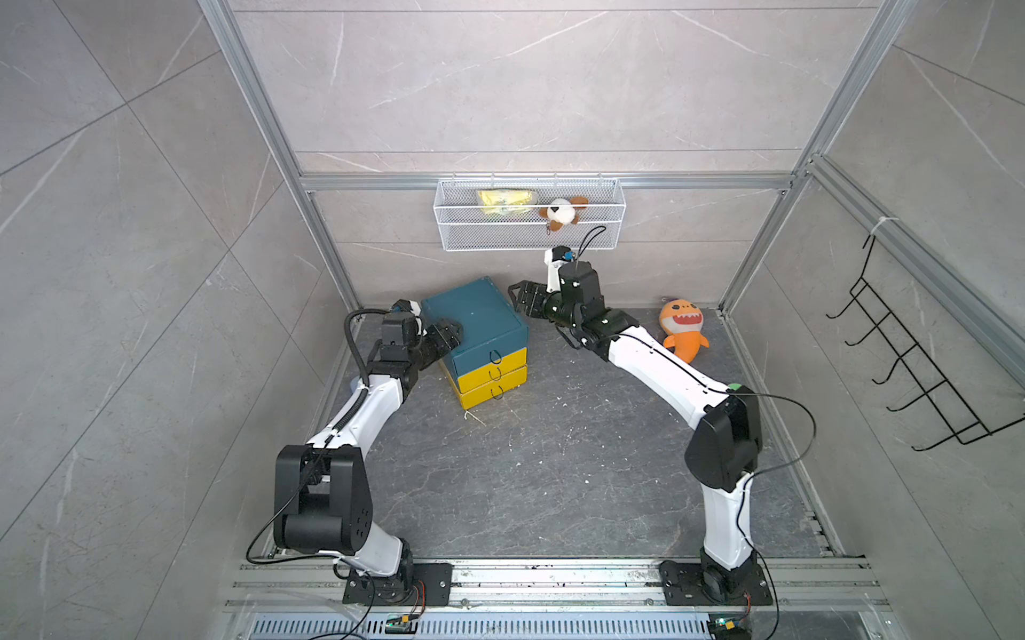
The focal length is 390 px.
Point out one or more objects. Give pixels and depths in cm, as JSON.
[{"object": "brown white plush dog", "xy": [560, 213], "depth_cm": 87.3}, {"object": "yellow item in basket", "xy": [492, 202], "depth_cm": 85.5}]
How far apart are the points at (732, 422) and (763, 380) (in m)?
0.67
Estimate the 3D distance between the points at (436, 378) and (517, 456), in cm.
31.7
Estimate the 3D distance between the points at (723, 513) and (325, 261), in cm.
110.3
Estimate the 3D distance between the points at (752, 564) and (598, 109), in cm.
91.3
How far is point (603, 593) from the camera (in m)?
0.74
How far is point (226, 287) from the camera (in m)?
0.74
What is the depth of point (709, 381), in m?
0.55
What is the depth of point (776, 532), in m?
0.82
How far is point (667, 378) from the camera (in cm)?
56.2
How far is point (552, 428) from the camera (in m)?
0.97
